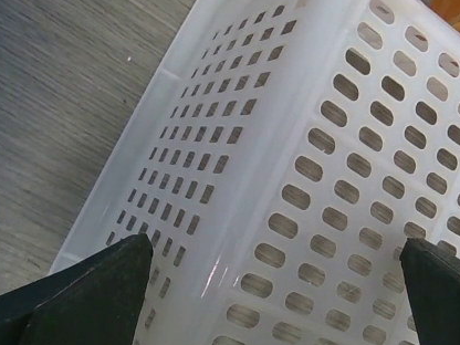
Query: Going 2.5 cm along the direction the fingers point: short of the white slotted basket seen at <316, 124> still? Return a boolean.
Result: false
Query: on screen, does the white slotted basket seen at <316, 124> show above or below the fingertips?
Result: above
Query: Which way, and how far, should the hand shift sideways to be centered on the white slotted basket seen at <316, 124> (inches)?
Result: 0.5 in to the right
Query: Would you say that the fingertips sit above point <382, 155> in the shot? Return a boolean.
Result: false
